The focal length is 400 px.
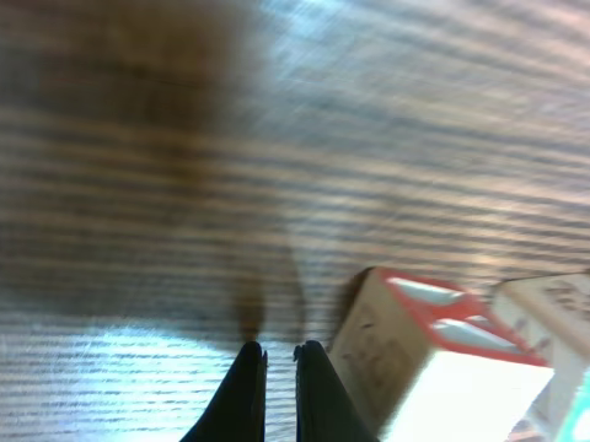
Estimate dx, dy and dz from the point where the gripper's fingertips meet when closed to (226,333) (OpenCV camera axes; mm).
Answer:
(-11, -7, 1)

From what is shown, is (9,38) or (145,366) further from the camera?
(145,366)

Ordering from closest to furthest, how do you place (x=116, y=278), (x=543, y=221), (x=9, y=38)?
1. (x=9, y=38)
2. (x=116, y=278)
3. (x=543, y=221)

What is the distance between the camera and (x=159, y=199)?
78 mm

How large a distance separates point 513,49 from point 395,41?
0.088ft

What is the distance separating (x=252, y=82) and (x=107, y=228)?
0.040 meters

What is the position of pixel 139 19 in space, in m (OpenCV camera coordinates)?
(-0.026, -0.034, 0.065)

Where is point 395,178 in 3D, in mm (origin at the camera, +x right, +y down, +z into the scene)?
(22, -9, 90)

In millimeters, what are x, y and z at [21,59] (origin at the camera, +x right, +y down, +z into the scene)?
(-45, -26, 63)

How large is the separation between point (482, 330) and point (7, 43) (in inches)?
4.15

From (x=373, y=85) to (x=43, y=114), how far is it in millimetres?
61

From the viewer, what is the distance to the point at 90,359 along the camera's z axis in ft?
0.294

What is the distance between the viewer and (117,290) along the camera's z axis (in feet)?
0.276

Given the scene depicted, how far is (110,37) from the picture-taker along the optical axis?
65 mm

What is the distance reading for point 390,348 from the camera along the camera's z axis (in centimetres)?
8.5

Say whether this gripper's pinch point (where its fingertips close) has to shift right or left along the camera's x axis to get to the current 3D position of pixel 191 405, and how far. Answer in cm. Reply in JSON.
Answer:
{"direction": "left", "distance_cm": 2.2}

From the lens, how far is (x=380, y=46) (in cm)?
7.7

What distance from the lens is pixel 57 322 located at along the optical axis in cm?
8.4

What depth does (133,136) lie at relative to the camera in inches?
2.85

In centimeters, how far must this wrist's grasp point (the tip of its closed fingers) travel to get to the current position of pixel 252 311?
1.3

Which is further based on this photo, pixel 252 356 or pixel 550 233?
pixel 550 233

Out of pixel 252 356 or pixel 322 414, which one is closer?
pixel 322 414

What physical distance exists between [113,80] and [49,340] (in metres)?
0.058

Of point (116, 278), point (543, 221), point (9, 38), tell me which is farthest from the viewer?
point (543, 221)

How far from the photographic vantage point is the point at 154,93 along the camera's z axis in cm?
7.0

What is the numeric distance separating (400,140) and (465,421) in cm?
6.0

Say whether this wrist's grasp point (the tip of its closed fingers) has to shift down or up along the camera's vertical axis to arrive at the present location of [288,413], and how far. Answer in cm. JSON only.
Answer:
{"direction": "down", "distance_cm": 2.1}
